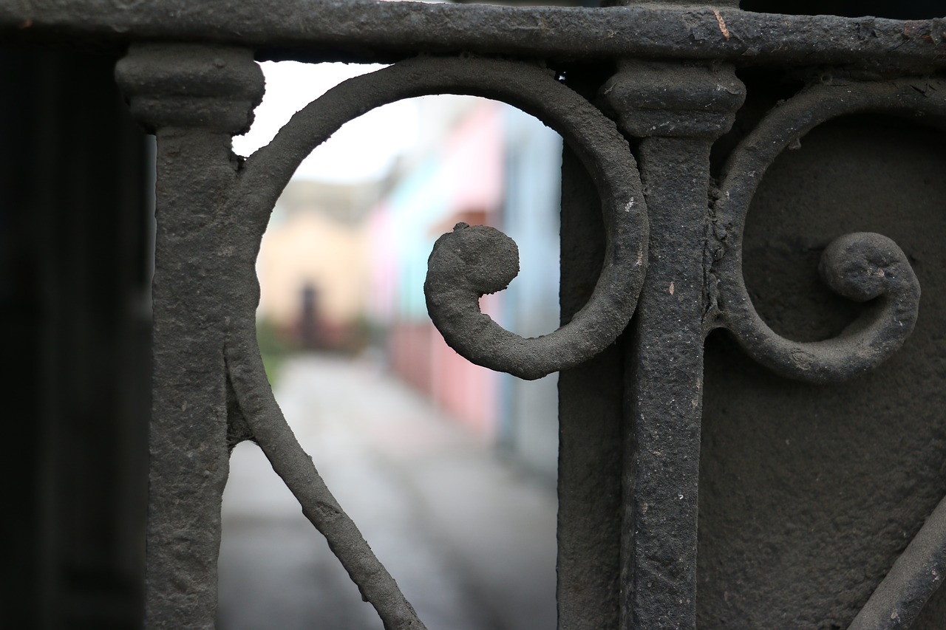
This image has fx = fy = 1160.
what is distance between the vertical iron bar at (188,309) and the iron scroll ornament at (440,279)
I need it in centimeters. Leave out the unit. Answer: 8.4
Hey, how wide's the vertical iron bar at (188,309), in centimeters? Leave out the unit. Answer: 2.4
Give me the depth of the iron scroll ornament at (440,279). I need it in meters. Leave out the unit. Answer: 0.390
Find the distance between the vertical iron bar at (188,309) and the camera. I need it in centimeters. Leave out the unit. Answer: 38.6
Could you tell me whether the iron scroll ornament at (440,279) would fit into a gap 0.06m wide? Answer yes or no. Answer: no
